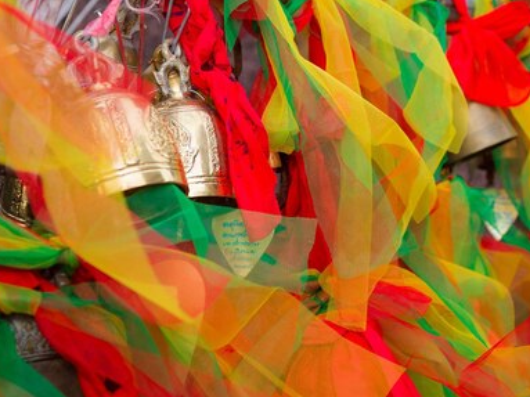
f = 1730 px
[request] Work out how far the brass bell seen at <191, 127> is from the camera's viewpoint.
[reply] Approximately 1.650 m.
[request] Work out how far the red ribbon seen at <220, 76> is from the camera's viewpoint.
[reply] Approximately 1.695 m.
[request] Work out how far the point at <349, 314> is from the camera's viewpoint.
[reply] Approximately 1.657 m.
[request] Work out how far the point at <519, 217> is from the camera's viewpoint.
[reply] Approximately 2.117 m.
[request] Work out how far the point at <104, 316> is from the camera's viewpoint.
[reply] Approximately 1.606 m.
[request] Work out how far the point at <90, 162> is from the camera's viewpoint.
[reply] Approximately 1.533 m.
